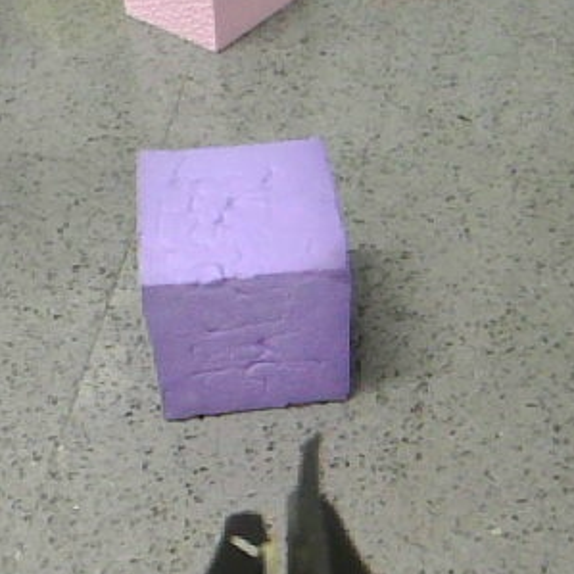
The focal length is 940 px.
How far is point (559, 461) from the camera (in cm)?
27.8
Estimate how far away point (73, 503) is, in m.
0.28
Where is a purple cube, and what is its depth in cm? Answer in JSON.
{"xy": [244, 258], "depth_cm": 25.8}
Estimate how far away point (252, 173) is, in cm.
28.3
